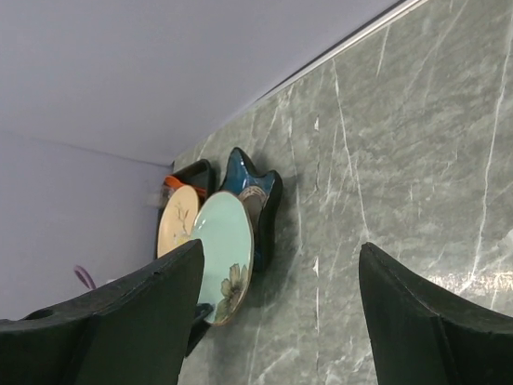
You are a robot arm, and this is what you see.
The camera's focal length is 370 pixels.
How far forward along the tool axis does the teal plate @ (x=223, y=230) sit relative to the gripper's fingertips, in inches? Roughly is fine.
Close to 10 inches.

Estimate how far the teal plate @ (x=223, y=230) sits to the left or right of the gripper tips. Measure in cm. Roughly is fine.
Something like 10 centimetres left.

